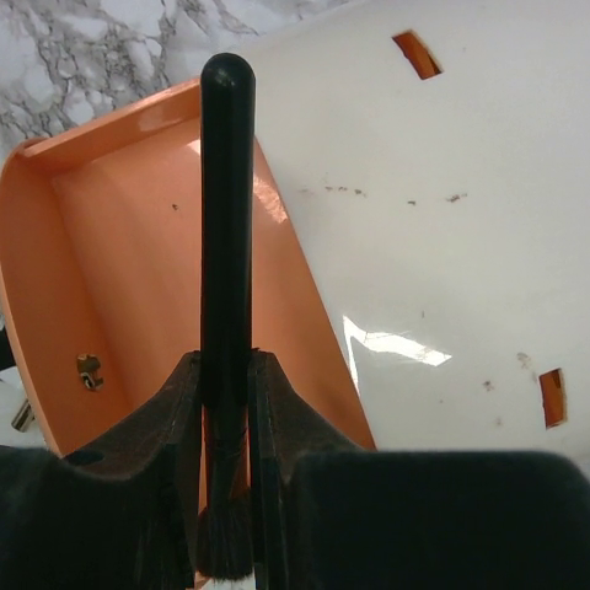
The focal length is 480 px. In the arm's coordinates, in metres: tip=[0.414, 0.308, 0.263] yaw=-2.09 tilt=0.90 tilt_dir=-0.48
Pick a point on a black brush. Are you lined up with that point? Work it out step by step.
Black brush: pixel (224, 553)
Where the gripper would land, going straight down: (235, 361)
Gap right in the image ≈ -0.001 m
Gap up in the image ≈ -0.048 m
Image right, in the arm's axes = (cos(yaw), sin(yaw)) = (cos(-2.09), sin(-2.09)) = (-0.496, -0.868)
Image up, in the arm's axes = (-sin(yaw), cos(yaw)) = (0.868, -0.496)
Move = gap right × image right + gap up × image up = -0.001 × (-0.496, -0.868) + (-0.048) × (0.868, -0.496) = (-0.041, 0.025) m
New position = tip + move = (0.414, 0.308) + (-0.041, 0.025) = (0.373, 0.333) m
Length of the move = √((-0.041)² + 0.025²) = 0.048 m
Lined up (within 0.02 m)? 0.048 ≥ 0.02, so no
